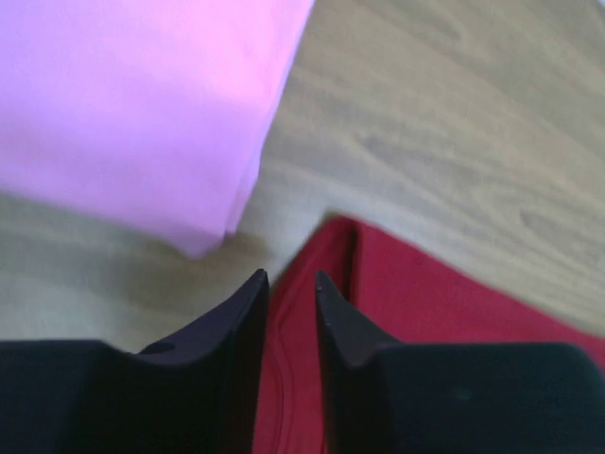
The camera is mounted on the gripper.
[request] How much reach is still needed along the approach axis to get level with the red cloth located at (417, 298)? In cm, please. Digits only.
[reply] 2.3
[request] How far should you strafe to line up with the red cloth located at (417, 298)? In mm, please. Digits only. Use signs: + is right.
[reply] +69
